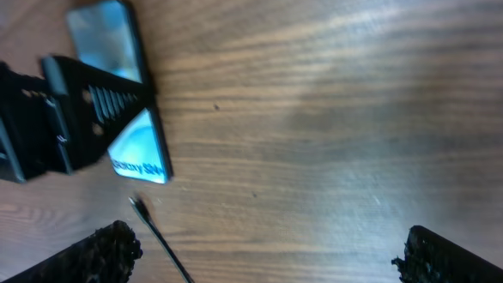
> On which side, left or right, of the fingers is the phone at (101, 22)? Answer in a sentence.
The side of the gripper that the phone at (101, 22) is on is the left.
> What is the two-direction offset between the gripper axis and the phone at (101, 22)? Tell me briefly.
Shift 13.8 centimeters left and 6.3 centimeters up.
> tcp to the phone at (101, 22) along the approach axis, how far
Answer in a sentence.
The remaining forward travel before the fingers are even with the phone at (101, 22) is 16.7 centimeters.
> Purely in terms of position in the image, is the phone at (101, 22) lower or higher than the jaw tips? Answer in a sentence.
The phone at (101, 22) is higher in the image.
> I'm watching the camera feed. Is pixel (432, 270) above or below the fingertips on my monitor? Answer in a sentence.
In the frame, pixel (432, 270) is below the fingertips.
